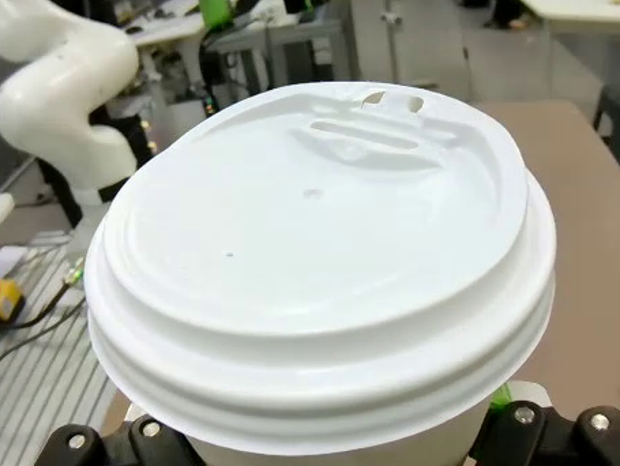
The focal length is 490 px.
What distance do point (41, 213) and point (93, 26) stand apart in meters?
2.280

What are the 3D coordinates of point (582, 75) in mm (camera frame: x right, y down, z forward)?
(1839, -1050, 2893)

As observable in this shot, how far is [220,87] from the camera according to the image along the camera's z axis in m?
2.188

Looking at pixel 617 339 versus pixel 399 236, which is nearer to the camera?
pixel 399 236

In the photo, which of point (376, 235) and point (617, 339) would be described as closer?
point (376, 235)

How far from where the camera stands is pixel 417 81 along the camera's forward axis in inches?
123.34

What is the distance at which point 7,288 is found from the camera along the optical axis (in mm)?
776

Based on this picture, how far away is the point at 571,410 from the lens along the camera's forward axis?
13.92 inches

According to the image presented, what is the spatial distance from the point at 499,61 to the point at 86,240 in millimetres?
3211

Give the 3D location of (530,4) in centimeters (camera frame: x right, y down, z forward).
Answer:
(68.6, -70.3, 132.7)

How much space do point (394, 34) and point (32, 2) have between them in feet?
5.179

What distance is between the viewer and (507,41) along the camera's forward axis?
353.2 centimetres

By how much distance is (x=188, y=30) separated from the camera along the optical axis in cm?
201.5

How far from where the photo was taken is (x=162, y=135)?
2.366m

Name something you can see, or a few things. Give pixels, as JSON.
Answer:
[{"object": "held cup", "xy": [324, 277]}]

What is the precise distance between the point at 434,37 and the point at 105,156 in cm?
370.4

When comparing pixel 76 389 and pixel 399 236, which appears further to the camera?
pixel 76 389

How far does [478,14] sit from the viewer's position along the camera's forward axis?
4223 millimetres
